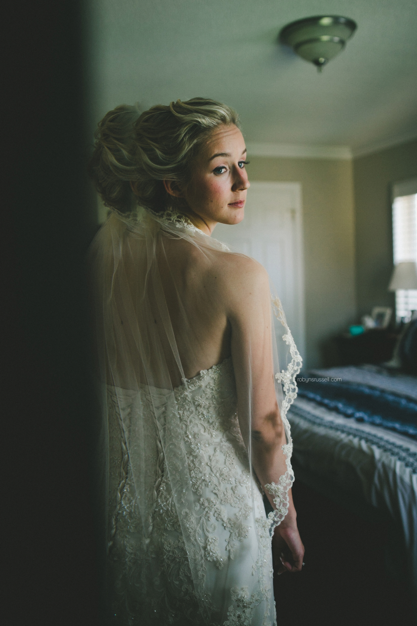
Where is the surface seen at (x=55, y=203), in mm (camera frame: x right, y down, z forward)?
(-124, -88, 345)

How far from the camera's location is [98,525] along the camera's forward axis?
448 mm

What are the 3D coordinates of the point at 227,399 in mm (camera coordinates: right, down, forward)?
(40, 182, 894)

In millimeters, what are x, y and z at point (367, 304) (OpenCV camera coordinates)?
(1842, -95, 4957)

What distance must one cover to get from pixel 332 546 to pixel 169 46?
102 inches

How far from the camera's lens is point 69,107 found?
0.36 meters

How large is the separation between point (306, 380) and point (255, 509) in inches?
66.6

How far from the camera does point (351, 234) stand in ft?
16.6

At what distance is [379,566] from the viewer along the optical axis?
1.67 m

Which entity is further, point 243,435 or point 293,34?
point 293,34

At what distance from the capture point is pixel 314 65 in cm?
269

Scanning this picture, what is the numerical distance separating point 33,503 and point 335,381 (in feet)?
8.53

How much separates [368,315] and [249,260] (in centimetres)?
449

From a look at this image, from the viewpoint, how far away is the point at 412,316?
3.67 meters

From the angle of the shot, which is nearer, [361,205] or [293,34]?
[293,34]

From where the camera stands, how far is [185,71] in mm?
2602

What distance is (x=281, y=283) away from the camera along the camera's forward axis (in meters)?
4.68

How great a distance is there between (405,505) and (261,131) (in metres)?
3.45

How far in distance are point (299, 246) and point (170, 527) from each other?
419cm

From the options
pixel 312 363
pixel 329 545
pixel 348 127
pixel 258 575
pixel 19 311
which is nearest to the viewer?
pixel 19 311

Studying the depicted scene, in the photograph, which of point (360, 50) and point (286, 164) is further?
point (286, 164)

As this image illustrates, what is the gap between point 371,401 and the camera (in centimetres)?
232

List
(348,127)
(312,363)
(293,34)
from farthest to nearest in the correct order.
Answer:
(312,363)
(348,127)
(293,34)
